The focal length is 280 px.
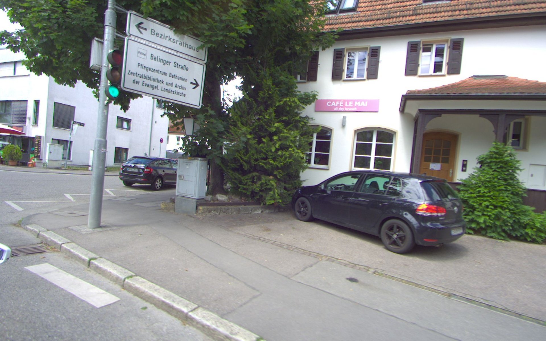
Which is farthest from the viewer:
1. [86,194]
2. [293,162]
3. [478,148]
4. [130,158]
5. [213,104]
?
[130,158]

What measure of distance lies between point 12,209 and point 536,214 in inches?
486

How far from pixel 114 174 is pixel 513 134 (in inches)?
856

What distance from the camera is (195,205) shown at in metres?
6.86

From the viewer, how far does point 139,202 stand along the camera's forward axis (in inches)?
346

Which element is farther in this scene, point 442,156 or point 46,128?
point 46,128

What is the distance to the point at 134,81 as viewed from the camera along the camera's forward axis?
17.4 ft

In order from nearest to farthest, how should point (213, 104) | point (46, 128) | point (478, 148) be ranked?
point (213, 104), point (478, 148), point (46, 128)

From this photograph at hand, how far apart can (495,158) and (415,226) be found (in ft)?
12.9

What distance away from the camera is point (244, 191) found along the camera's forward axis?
7899 mm

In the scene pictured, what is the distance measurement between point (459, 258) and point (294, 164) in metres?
4.30

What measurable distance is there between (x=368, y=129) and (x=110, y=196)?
31.0ft

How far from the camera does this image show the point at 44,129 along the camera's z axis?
18.8m

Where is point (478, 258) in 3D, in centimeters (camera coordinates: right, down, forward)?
(390, 148, 536)

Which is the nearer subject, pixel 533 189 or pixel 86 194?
pixel 533 189

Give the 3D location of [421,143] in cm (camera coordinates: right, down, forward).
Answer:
(406, -92, 776)

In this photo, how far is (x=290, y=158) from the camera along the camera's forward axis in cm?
751

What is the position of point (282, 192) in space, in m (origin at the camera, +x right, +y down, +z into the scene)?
(0.26, 0.40, 8.33)

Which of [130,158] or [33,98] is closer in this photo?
[33,98]

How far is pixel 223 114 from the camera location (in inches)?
310

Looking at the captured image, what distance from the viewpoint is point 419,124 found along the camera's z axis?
790 cm

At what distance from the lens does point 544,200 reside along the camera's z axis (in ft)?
22.3

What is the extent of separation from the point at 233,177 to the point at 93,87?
4.52 meters
